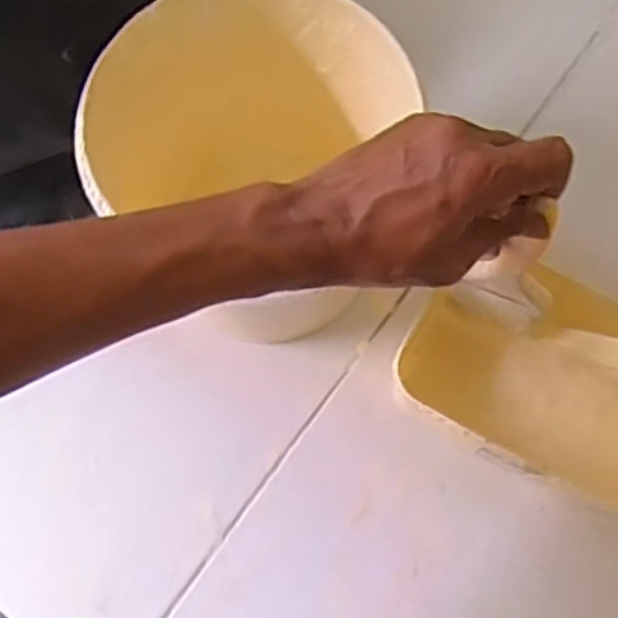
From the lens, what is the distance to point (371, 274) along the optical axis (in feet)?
1.14

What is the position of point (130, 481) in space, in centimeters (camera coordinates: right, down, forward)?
(-13.6, 13.1, 58.3)

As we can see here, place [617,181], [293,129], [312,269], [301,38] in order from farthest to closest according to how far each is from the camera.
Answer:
1. [617,181]
2. [293,129]
3. [301,38]
4. [312,269]

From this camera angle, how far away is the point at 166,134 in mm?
535

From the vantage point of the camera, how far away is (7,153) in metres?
0.54

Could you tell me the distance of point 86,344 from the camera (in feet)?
0.97

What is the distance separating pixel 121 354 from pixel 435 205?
335 mm

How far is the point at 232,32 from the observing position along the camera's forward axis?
526 mm

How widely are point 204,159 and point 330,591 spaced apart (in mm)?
334

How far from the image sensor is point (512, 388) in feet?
1.87

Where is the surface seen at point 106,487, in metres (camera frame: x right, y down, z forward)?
(-0.154, 0.136, 0.581)

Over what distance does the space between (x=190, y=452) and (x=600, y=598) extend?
1.076 ft

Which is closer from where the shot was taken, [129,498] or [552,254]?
[129,498]

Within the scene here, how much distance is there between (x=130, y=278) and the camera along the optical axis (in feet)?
0.96

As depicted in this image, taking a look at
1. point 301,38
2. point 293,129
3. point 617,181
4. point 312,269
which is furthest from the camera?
point 617,181

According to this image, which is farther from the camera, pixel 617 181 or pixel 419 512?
pixel 617 181

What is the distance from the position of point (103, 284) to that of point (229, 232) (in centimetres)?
6.2

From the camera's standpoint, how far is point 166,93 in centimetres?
51.8

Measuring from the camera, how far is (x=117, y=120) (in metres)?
0.50

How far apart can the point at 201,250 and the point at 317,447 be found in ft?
1.03

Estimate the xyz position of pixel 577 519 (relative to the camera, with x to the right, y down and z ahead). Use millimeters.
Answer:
(207, 162, 584)

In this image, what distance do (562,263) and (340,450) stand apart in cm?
25.2

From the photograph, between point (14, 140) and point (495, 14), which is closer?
point (14, 140)
